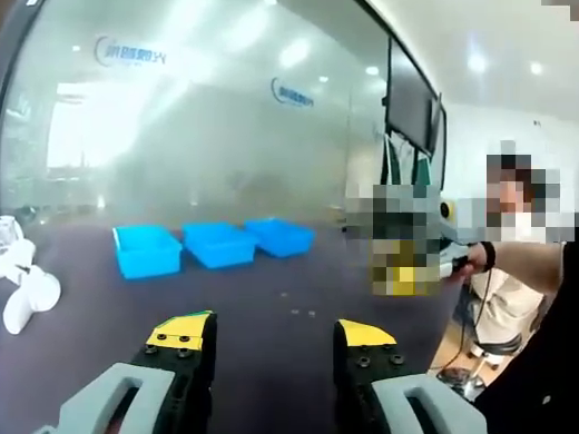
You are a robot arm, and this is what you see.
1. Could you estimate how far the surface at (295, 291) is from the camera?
About 39.8 centimeters.
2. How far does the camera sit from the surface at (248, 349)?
About 23.2 centimeters.
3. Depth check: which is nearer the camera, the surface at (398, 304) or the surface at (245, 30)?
The surface at (398, 304).
